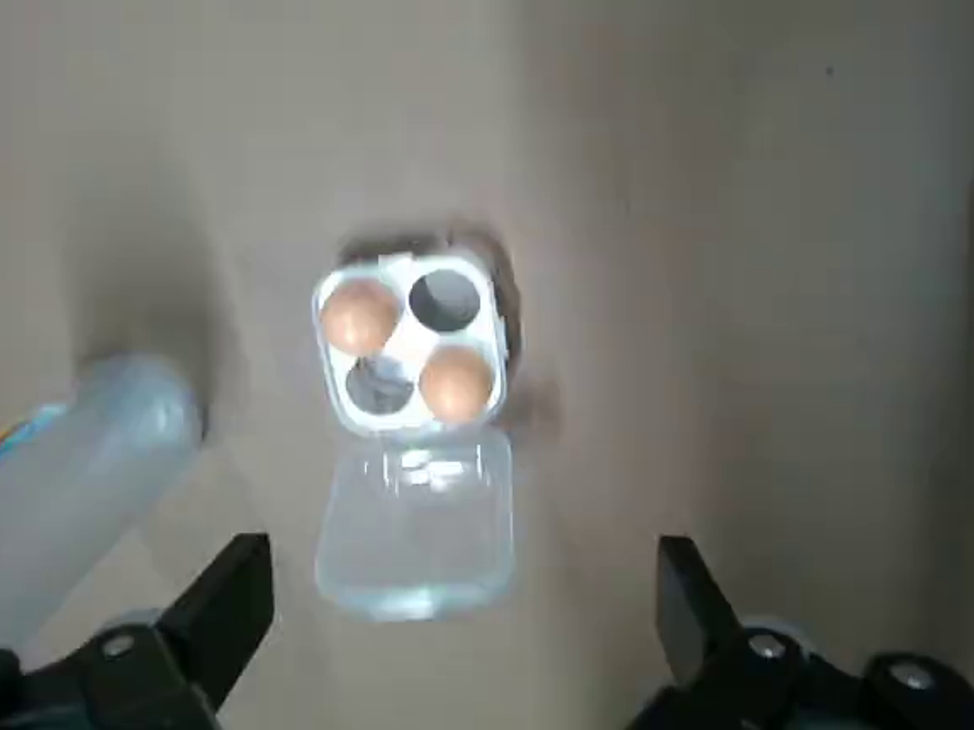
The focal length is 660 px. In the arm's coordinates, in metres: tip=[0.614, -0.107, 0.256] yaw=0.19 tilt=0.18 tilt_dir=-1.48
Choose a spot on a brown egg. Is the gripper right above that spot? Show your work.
Brown egg: at (457, 374)
Going straight down, the gripper lands at: (504, 287)
Offset right in the image ~ -0.026 m
Offset up in the image ~ -0.041 m
Image right, in the arm's axes = (cos(yaw), sin(yaw)) = (cos(0.19), sin(0.19)) = (0.982, 0.189)
Image up, in the arm's axes = (-sin(yaw), cos(yaw)) = (-0.189, 0.982)
Move = offset right * image right + offset up * image up = -0.026 * (0.982, 0.189) + (-0.041) * (-0.189, 0.982) = (-0.018, -0.045) m
New position = tip + move = (0.614, -0.107) + (-0.018, -0.045) = (0.596, -0.152) m
Distance to move = sqrt((-0.018)**2 + (-0.045)**2) = 0.048 m
Lined up (within 0.02 m)? 0.048 >= 0.02, so no
